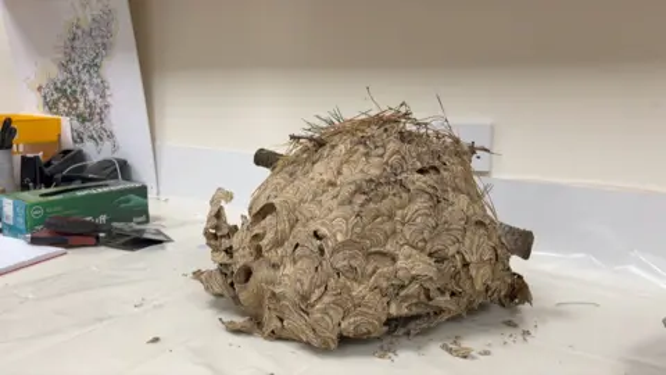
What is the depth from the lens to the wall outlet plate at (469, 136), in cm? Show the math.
Opposite edges: (475, 122), (476, 172)
True span across the view ~ 7.8 cm
Span in pixels = sqrt((476 - 475)**2 + (172 - 122)**2) = 50 px
Focal length ~ 630 px
Depth = focal length * true span / span in pixels = 630 * 7.8 / 50 = 98.3 cm
